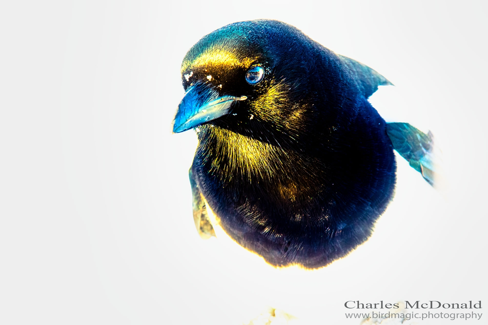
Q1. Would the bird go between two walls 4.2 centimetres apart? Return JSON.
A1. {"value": false}

